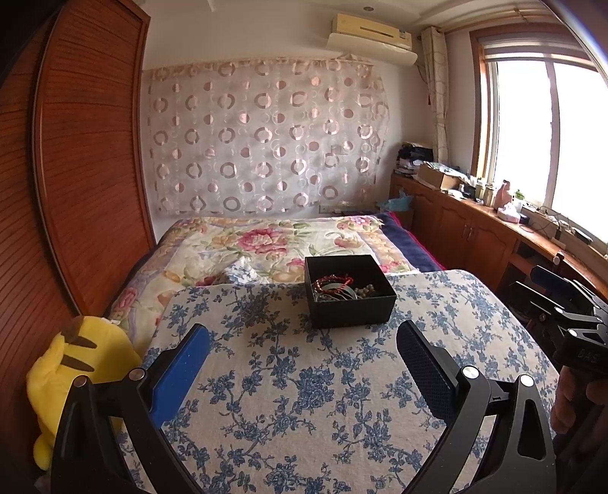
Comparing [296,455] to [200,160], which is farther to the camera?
[200,160]

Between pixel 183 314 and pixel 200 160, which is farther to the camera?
pixel 200 160

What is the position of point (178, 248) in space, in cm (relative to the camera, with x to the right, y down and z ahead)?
(-62.8, -5.2, 105.9)

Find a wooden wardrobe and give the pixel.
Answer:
(87, 171)

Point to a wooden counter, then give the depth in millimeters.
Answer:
(494,228), 1086 millimeters

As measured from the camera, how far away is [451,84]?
1.44 m

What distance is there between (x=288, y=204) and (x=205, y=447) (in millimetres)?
2155

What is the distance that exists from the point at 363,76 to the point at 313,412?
2440 mm

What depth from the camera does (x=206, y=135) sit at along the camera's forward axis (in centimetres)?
173.8

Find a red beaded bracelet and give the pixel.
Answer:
(333, 283)

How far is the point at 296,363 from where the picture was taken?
0.29 meters

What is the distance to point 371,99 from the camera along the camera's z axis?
1.79 meters

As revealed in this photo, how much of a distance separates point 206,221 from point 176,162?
95.2cm

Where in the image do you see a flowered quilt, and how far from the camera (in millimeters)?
[274, 243], 1228 millimeters

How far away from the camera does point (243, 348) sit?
0.31 meters

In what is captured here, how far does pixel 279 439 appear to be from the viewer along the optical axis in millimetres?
197

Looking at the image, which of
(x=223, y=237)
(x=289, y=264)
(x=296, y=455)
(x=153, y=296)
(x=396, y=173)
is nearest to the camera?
(x=296, y=455)

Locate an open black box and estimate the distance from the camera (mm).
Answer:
(350, 300), 322 mm

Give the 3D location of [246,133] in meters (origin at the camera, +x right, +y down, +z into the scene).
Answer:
(-0.503, -1.097, 1.809)

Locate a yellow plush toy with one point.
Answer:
(76,372)

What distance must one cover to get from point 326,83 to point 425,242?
1.67 m

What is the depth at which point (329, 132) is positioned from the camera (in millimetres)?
1915

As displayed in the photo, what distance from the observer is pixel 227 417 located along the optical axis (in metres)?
0.21
